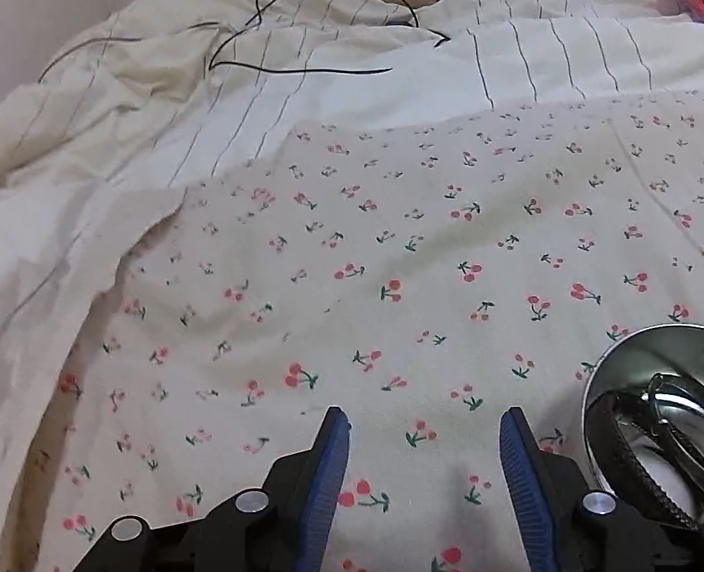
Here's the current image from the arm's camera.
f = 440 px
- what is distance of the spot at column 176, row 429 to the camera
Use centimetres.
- about 19.5 cm
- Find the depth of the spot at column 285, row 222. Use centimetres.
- about 30.3 cm
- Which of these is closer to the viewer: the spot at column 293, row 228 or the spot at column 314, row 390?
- the spot at column 314, row 390
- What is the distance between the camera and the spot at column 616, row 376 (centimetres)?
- about 13.7 cm
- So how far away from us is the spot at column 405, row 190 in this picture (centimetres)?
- about 29.7 cm
